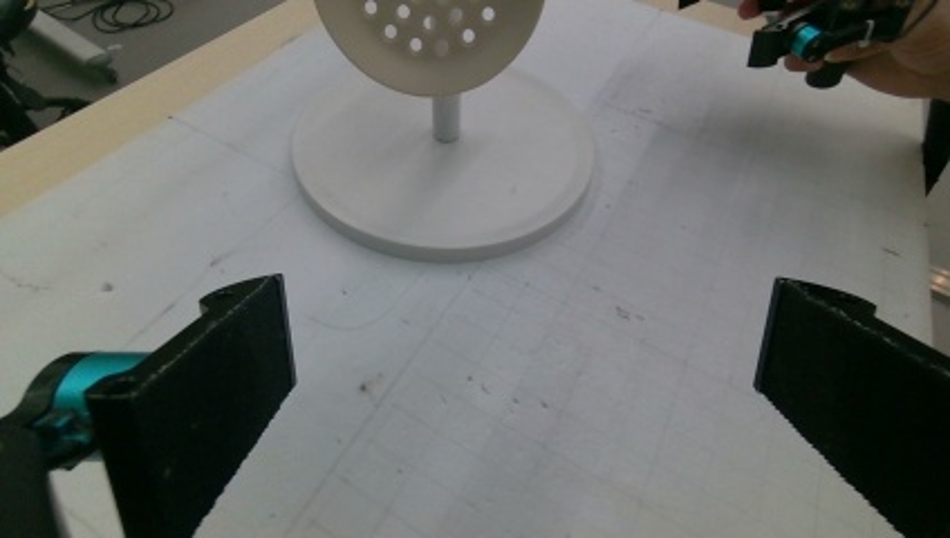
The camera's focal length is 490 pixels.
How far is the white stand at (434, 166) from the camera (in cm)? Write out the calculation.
Physical size ≈ 19.6 cm
Edges: (297, 171), (593, 162)
Size in the image = √((593 - 297)² + (171 - 162)²) = 296 px
Distance from the camera = focal length × physical size / size in the image = 490 × 19.6 / 296 = 32.4 cm
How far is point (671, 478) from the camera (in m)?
0.220
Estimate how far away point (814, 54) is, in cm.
27.6
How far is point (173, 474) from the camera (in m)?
0.060
